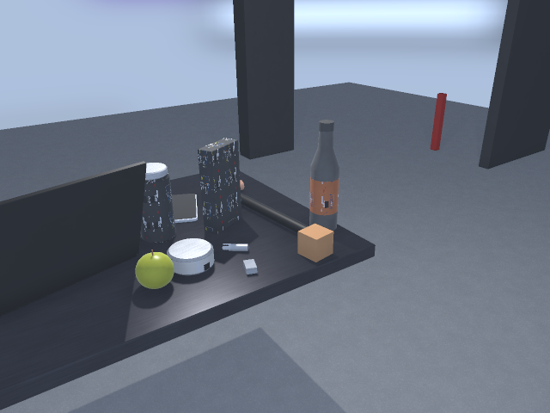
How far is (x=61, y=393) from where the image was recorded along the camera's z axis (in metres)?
1.459

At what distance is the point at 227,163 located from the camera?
3.114 ft

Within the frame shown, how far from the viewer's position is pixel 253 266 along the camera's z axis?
0.826 metres

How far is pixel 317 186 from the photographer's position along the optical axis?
0.933m

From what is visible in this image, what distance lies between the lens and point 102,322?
706 mm

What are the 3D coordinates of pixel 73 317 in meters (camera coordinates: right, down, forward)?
(-0.317, 0.175, 0.717)

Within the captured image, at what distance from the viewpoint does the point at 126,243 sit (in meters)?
0.843

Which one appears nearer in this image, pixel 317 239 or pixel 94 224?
pixel 94 224

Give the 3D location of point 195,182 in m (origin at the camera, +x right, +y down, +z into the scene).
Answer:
(-0.218, -0.065, 1.248)

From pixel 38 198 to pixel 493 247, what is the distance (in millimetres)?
2180

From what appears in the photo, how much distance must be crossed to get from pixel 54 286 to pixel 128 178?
8.83 inches

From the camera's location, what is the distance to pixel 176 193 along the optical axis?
3.877ft

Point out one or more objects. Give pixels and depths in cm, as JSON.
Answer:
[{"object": "jar", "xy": [157, 206], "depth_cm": 89.8}, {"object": "box", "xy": [220, 184], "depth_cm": 94.2}, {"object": "bottle", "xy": [324, 180], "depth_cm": 92.2}, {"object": "cube", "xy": [315, 242], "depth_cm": 84.2}]

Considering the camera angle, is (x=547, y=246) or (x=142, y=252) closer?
(x=142, y=252)

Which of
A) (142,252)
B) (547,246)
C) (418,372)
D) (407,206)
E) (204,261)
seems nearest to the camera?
(204,261)

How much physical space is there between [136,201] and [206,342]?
100.9cm

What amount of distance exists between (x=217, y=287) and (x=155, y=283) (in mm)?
105

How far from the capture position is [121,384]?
1.491 m
